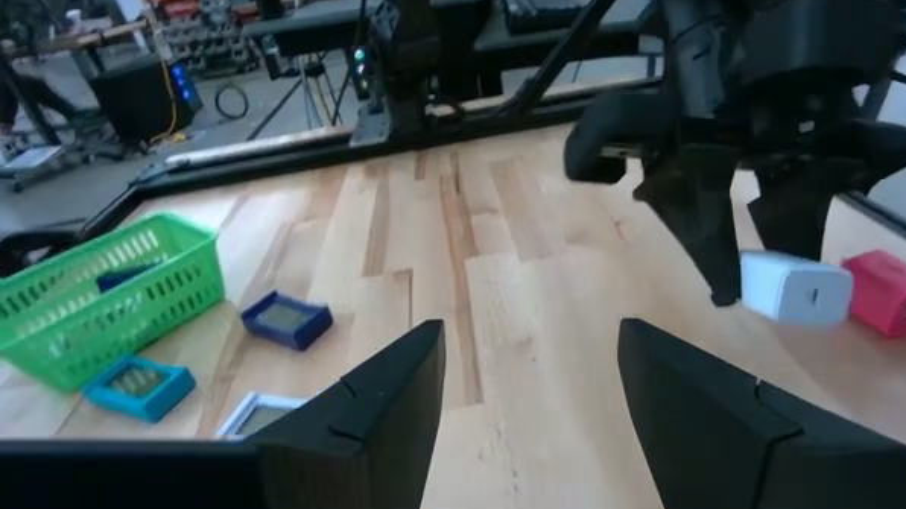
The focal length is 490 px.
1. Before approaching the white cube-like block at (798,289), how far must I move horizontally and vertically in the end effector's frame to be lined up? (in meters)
It's 0.129 m to the right and 0.037 m down in the gripper's frame.
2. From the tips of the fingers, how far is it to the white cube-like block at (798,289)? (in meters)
Estimated at 0.172 m.
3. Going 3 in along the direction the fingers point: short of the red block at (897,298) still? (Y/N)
Y.
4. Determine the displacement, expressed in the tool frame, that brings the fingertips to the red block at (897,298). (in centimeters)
Using the gripper's own axes, the move from the fingertips to the red block at (897,298) is 20.9 cm to the right, 5.9 cm down and 14.2 cm forward.
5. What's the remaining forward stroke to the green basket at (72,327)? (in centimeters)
19.0 cm more.
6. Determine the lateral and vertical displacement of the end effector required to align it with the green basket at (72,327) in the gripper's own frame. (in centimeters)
The sideways and vertical offset from the gripper's axis to the green basket at (72,327) is 29.0 cm to the left and 10.4 cm down.
